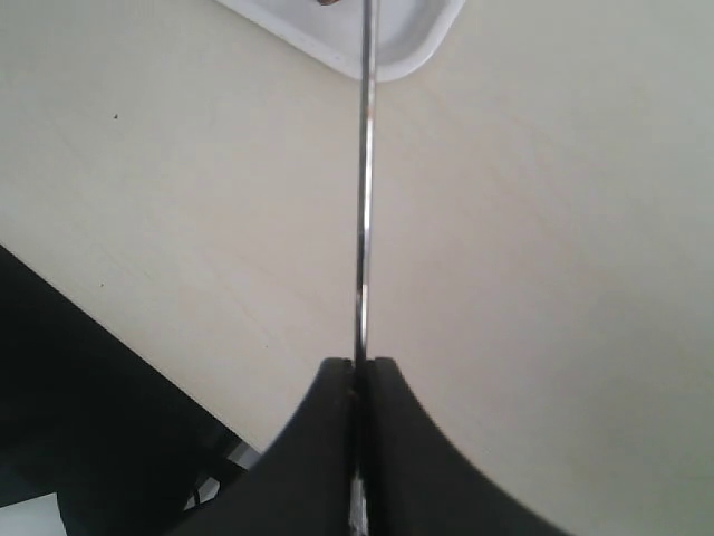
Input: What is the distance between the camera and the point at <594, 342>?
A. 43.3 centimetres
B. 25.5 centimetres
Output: B.
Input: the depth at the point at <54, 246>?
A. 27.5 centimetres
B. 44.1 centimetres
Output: A.
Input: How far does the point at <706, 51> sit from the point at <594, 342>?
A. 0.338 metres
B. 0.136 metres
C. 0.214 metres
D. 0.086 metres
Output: B.
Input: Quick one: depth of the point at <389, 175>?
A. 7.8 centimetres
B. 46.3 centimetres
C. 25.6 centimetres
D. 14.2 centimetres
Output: C.
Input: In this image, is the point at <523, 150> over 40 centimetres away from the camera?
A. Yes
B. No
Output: B.
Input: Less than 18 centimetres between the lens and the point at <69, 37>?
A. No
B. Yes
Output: A.
